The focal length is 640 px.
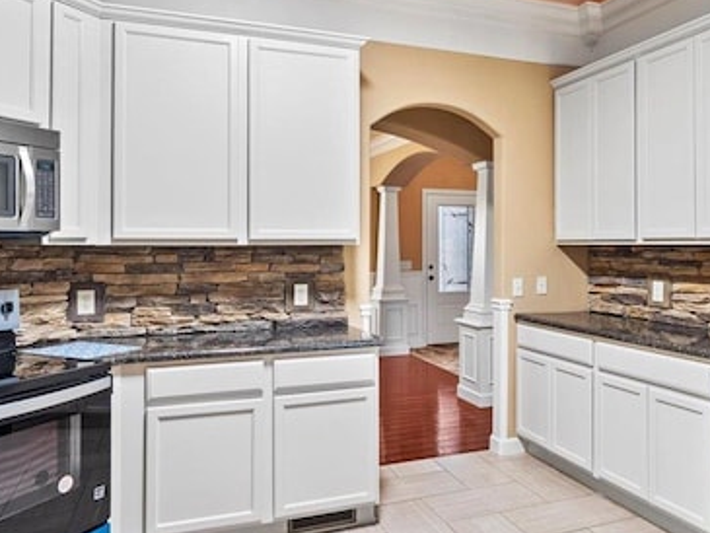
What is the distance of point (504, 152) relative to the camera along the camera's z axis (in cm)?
405

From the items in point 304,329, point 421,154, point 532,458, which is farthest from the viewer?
point 421,154

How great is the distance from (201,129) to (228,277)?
793mm

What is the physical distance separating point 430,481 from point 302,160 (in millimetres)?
1940

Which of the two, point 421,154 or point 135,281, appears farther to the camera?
point 421,154

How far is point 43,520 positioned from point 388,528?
4.94 ft

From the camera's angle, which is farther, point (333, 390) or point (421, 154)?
point (421, 154)

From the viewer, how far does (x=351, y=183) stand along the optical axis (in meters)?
3.28

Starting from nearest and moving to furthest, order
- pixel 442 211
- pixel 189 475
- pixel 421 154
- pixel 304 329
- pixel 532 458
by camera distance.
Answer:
pixel 189 475 → pixel 304 329 → pixel 532 458 → pixel 421 154 → pixel 442 211

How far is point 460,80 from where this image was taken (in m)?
3.92

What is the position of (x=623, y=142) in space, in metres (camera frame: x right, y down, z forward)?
(1.50, -0.69, 3.51)

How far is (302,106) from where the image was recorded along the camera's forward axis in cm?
320

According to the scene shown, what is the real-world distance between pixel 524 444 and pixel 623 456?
3.33 feet

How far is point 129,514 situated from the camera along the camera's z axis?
8.94 ft

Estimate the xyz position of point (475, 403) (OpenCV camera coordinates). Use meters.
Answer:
(1.03, 1.16, 5.39)

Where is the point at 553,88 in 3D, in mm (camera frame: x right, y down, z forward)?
(1302, -1166, 4129)

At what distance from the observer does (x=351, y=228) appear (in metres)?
3.30

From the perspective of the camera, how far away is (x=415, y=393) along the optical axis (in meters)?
5.85

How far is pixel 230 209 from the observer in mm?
3088

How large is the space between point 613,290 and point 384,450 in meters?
1.82

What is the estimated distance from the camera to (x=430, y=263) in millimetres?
8751

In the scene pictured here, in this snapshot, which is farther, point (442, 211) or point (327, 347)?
point (442, 211)

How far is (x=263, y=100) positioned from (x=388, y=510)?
2.14 meters
